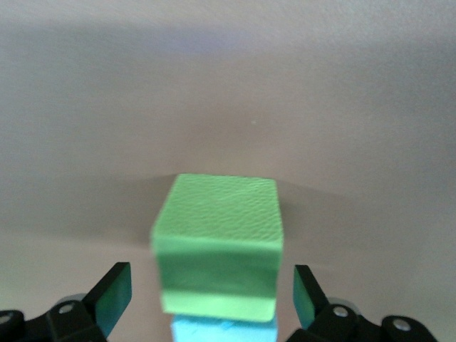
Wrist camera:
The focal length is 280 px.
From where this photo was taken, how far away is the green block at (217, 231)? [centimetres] 12.4 cm
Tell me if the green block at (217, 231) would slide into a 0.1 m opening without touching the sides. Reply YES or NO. YES
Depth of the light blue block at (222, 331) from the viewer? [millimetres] 153 mm
